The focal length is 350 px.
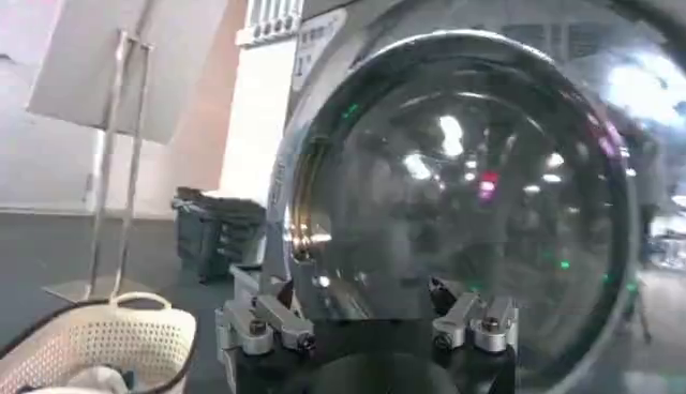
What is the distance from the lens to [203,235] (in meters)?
1.67

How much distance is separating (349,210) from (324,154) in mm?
97

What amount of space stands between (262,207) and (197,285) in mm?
513

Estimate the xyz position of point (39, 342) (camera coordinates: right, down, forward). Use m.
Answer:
(-0.594, 0.271, 0.669)

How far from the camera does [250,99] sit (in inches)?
80.72

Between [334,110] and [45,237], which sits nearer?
[334,110]

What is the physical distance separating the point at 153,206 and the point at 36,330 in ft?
8.71

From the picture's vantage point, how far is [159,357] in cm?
82.5

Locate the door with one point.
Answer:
[461, 202]

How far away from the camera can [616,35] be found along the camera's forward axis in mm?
313

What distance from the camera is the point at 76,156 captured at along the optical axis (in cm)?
272.5

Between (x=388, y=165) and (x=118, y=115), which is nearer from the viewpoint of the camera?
(x=388, y=165)

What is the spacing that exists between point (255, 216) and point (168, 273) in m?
0.51

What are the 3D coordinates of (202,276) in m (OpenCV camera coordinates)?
(-0.707, 0.368, 1.715)

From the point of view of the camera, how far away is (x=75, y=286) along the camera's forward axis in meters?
1.39

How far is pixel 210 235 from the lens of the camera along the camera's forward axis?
168.0cm

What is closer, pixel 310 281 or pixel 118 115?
pixel 310 281

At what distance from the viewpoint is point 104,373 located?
66.9 centimetres
